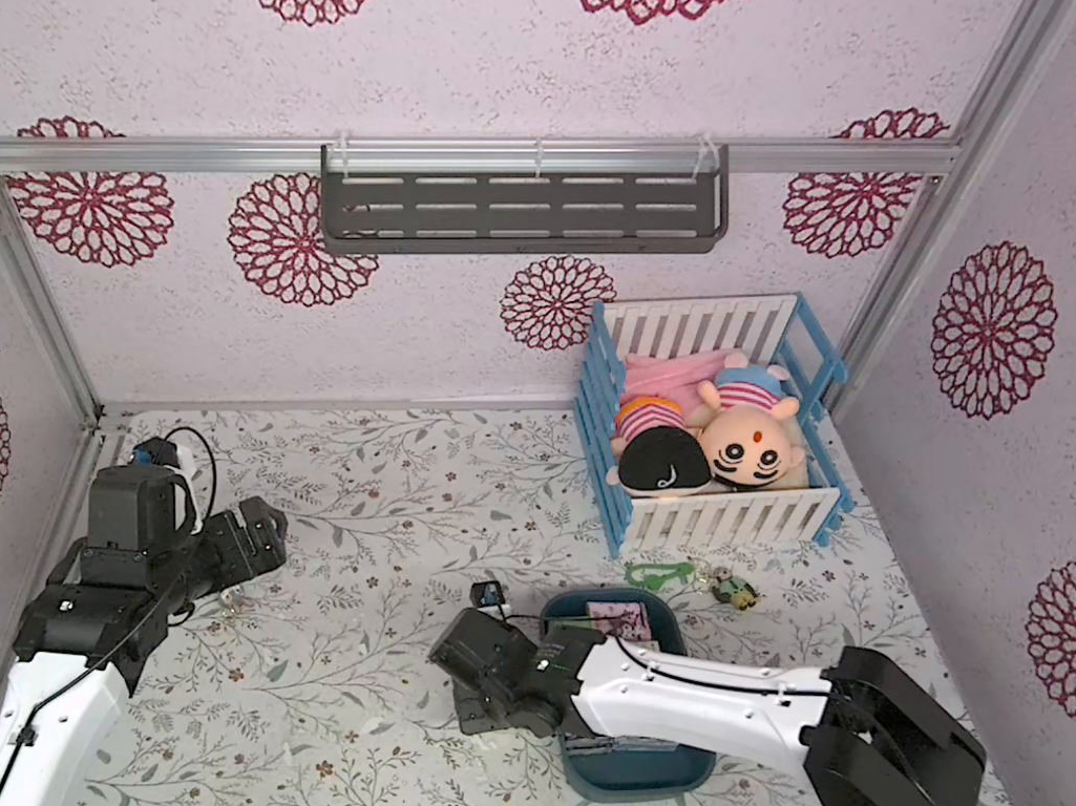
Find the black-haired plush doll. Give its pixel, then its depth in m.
(660, 455), 1.016 m
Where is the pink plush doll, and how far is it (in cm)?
(665, 387), 113.9 cm
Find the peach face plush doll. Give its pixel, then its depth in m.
(744, 416), 1.042 m
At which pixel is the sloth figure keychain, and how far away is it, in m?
(737, 592), 1.009 m
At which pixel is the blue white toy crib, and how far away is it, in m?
(783, 330), 1.126 m
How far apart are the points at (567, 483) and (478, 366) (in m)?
0.243
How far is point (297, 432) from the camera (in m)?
1.215
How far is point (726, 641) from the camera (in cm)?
98.2
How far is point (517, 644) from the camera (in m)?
0.684
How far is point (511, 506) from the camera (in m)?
1.124
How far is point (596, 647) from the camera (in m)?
0.616
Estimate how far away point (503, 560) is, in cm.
106.4
